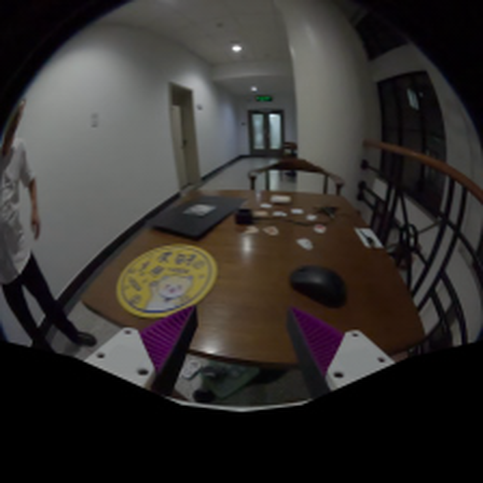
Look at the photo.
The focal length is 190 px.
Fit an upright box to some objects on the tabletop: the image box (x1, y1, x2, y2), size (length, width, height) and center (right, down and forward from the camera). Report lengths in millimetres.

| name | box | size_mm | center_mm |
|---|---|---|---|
| black computer mouse | [291, 265, 347, 308] | [103, 43, 39] | [132, 77, 295] |

